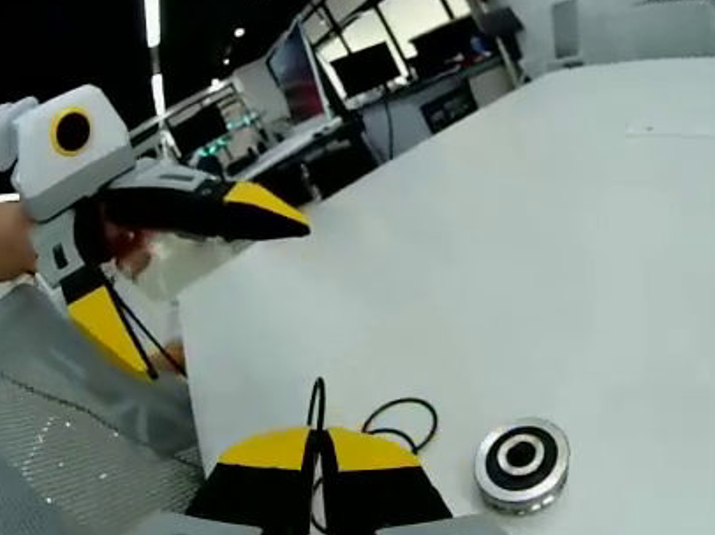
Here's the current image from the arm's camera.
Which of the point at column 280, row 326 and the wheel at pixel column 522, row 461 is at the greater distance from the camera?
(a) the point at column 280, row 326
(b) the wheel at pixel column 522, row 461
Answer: (a)
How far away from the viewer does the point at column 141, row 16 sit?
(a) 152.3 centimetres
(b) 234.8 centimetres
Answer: (b)
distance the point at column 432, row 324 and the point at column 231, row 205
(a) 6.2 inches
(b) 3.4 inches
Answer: (a)
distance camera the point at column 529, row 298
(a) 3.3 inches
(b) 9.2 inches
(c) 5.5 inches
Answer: (b)
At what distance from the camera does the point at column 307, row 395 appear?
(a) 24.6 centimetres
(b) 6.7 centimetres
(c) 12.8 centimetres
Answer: (a)
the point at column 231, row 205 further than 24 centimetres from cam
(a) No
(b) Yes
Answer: (a)
